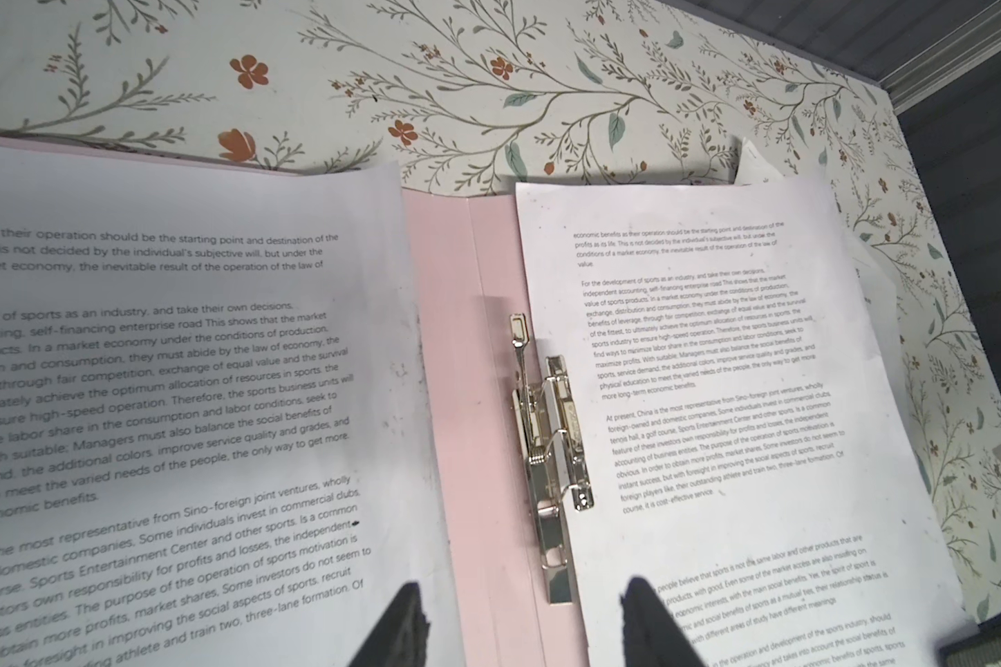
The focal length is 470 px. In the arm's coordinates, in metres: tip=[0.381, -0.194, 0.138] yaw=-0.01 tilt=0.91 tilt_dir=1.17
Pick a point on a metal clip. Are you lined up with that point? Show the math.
Metal clip: at (543, 401)
Spot straight below the gripper: (397, 569)
Gap right in the picture ≈ 0.068 m
Gap up in the picture ≈ 0.071 m
Picture right, in the arm's axes = (cos(yaw), sin(yaw)) = (cos(-0.01), sin(-0.01)) = (1.000, -0.010)
Picture up, in the arm's axes = (-sin(yaw), cos(yaw)) = (0.010, 1.000)
Move = gap right * picture right + gap up * picture up = 0.068 * (1.000, -0.010) + 0.071 * (0.010, 1.000) = (0.069, 0.070) m
Goal = tip + move = (0.381, -0.194) + (0.069, 0.070) = (0.450, -0.124) m
Distance to move = sqrt(0.069^2 + 0.070^2) = 0.098 m
Lined up (within 0.02 m)? 0.098 >= 0.02, so no
